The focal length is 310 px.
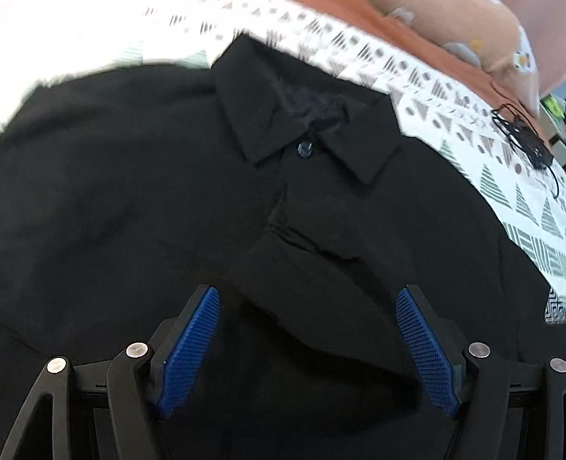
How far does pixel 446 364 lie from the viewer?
67mm

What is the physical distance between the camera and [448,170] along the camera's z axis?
0.34m

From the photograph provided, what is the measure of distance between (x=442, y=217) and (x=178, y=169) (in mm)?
252

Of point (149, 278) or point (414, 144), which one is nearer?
point (149, 278)

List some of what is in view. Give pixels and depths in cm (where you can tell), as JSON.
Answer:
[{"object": "bedspread", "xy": [40, 5]}, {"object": "black shirt", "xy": [124, 193], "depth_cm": 18.5}]

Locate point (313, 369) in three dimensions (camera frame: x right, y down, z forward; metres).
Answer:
(0.016, 0.081, 0.171)

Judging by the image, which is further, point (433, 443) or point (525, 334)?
point (525, 334)

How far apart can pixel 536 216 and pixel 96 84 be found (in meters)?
0.64

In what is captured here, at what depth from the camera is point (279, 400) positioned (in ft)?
0.52

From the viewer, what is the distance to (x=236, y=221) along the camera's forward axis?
20.7 cm

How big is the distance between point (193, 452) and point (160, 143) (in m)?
0.20

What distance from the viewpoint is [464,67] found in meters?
0.61

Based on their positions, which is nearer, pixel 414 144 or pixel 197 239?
pixel 197 239

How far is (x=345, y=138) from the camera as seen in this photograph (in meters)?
0.28

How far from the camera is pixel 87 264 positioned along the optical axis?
0.16 meters

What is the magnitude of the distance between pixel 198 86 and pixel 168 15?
199 millimetres

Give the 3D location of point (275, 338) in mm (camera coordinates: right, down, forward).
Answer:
(-5, 62, 174)

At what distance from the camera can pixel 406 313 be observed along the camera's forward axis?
4.03 inches
